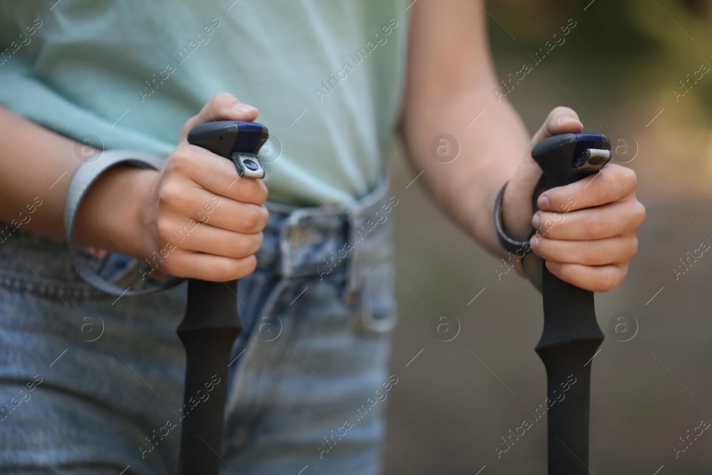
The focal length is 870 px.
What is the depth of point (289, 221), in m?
0.576
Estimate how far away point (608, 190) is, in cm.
48.0
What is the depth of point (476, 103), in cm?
63.8
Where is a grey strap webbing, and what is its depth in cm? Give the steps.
Location: (77, 197)
Edges: (104, 150), (108, 293)
Size in pixels = √((108 - 104)² + (293 - 150)²) = 143 px
True size ≈ 8.2 cm
Depth = focal length · true size / size in pixels = 870 · 8.2 / 143 = 49.9 cm
